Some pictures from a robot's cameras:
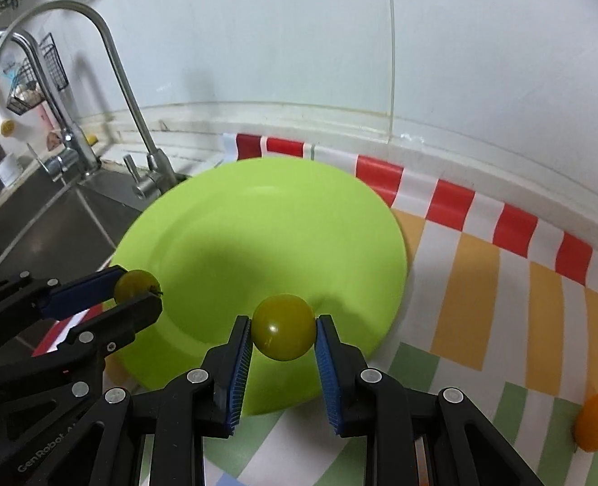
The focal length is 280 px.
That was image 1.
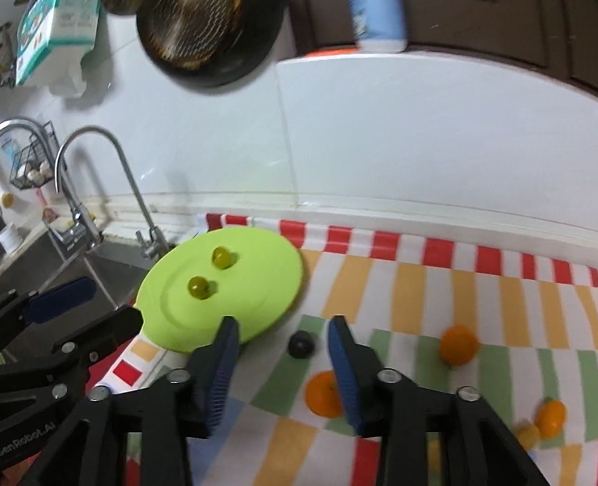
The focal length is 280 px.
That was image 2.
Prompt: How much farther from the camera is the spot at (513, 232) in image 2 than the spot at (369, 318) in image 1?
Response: 148 mm

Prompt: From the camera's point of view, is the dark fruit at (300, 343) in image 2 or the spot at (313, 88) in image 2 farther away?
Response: the spot at (313, 88) in image 2

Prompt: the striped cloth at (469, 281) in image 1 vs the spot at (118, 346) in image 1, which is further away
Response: the striped cloth at (469, 281) in image 1

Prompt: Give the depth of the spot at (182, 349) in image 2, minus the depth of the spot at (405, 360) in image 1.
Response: 110 mm

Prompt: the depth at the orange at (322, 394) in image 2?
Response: 194 mm

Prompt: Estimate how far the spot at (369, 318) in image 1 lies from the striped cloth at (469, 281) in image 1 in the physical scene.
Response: 89 mm

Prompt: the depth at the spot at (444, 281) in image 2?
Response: 307 mm

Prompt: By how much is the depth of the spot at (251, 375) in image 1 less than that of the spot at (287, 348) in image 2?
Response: 120 mm

